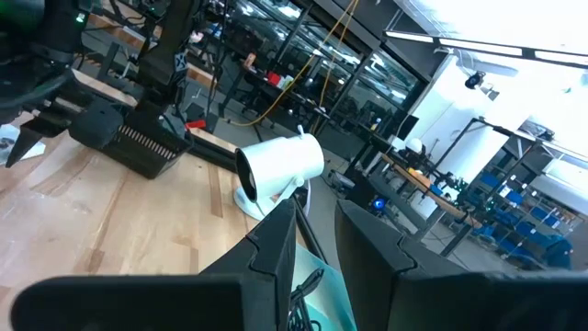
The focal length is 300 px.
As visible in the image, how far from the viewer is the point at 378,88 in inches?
174.62

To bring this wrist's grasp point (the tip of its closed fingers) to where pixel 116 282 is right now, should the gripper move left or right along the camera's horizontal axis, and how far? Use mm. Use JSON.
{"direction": "left", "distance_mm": 31}

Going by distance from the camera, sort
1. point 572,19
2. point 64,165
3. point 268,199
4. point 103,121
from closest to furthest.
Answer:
point 103,121, point 64,165, point 268,199, point 572,19

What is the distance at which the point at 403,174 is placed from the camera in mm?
3233

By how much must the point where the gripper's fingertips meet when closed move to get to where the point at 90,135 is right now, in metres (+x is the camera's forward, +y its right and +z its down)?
(0.210, -0.229, -0.050)

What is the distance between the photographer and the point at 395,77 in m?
4.444

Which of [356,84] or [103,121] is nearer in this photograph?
[103,121]

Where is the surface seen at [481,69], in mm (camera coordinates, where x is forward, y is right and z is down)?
(4180, 2661, -1342)

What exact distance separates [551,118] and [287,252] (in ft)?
16.858

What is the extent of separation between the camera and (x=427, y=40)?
13.246 ft

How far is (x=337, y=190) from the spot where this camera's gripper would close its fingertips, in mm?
3906

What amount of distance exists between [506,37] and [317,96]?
234.7cm

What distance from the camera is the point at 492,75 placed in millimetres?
4139

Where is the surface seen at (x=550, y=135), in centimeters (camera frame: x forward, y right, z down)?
(394.4, 343.5, -38.6)

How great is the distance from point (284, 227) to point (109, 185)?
0.431 m

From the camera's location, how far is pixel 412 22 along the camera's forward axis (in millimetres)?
4238

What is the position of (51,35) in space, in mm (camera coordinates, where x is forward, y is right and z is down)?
(297, -242, -129)

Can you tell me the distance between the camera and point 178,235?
0.418 metres

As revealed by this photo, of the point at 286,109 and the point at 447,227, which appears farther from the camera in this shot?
the point at 286,109

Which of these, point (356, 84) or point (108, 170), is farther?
point (356, 84)

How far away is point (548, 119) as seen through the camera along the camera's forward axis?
3928 millimetres

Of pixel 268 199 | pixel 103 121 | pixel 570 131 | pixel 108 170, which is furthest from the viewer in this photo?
pixel 570 131

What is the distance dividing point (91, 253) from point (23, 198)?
102 millimetres

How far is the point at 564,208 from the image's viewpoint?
3.965 meters

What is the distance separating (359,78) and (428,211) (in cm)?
214.8

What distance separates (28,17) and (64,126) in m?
0.111

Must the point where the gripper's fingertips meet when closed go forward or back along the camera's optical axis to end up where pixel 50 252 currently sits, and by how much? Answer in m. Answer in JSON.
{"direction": "forward", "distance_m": 0.183}
